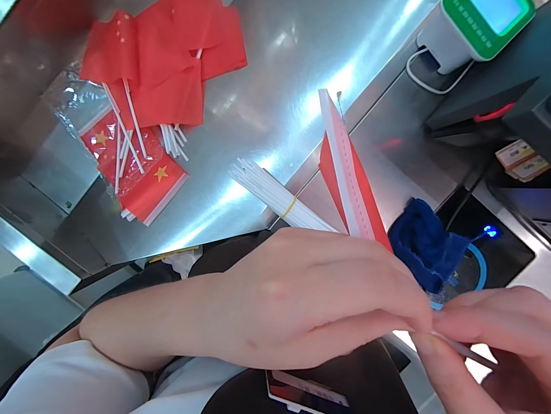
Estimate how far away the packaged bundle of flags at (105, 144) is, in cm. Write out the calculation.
Edge pixels: (65, 70), (158, 215)
True size ≈ 37.0 cm
Apparent size = √((158 - 65)² + (215 - 70)²) = 172 px
Focal length ≈ 230 px
Distance = focal length × true size / apparent size = 230 × 37.0 / 172 = 49.5 cm
